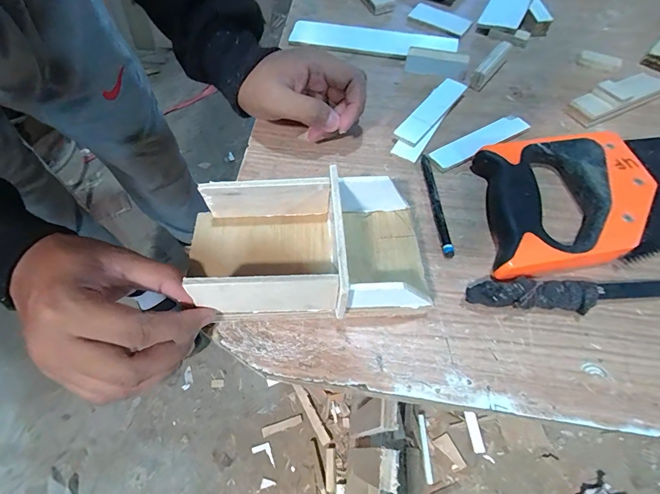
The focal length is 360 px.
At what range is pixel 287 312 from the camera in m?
0.242

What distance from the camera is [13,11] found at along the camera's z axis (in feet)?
1.297

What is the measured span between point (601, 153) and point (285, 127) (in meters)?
0.273

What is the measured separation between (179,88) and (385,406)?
1.521 metres

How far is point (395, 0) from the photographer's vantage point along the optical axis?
18.47 inches

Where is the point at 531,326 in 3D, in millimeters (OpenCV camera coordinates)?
(139, 56, 265)

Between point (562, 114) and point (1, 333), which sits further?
point (1, 333)

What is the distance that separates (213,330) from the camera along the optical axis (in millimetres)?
250

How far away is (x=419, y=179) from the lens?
325 millimetres

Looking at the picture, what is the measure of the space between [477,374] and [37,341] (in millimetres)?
266

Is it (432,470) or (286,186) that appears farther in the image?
(432,470)

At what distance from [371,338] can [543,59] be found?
0.396 metres

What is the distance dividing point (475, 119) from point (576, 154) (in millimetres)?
94

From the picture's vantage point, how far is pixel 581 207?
0.310 m

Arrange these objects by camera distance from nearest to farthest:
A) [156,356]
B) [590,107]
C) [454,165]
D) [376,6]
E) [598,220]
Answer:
[156,356] → [598,220] → [454,165] → [590,107] → [376,6]

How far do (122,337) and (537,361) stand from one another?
0.852ft

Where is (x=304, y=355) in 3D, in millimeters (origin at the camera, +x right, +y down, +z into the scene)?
(-18, 74, 246)

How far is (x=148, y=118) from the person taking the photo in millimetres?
611

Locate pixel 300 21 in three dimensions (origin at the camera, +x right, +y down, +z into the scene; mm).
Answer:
(-37, -271, 434)

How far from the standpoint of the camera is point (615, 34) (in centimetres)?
44.2

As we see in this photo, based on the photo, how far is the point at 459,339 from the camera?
0.257 m

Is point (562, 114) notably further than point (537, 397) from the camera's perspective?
Yes

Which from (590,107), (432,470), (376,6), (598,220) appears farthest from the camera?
(432,470)
